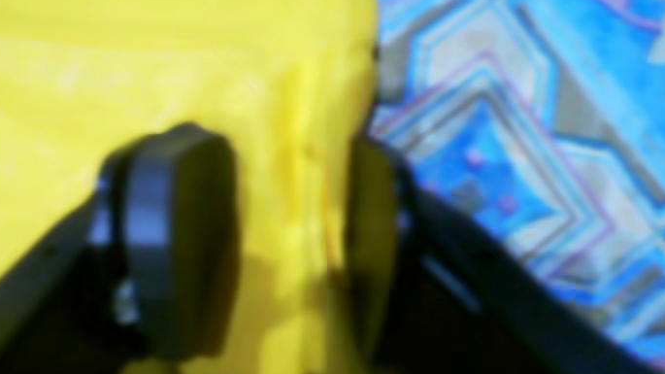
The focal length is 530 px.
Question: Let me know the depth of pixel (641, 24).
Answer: Around 15.2 centimeters.

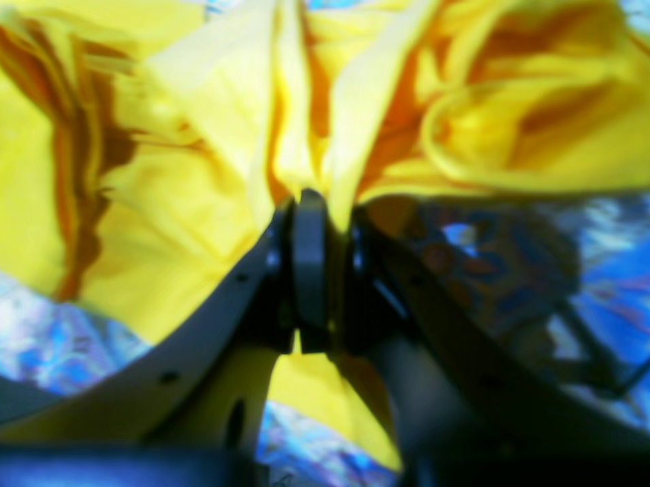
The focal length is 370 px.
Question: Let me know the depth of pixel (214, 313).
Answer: Around 7.2 centimeters.

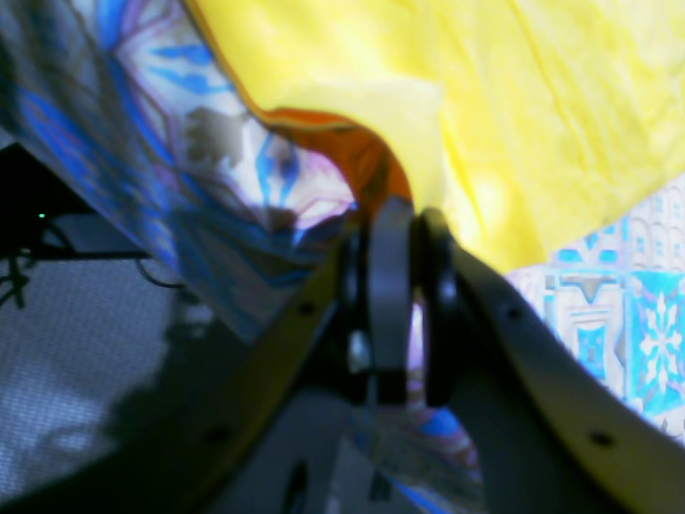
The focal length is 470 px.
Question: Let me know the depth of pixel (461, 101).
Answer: Around 16.9 centimeters.

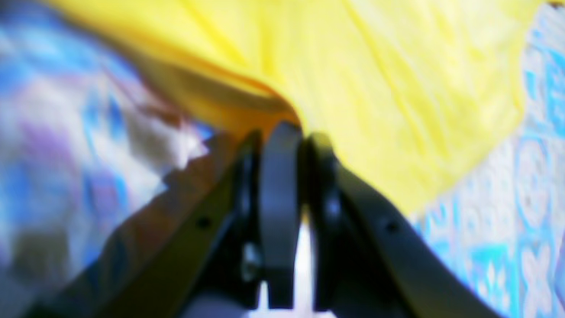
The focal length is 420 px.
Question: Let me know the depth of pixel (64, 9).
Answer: Around 13.0 centimeters.

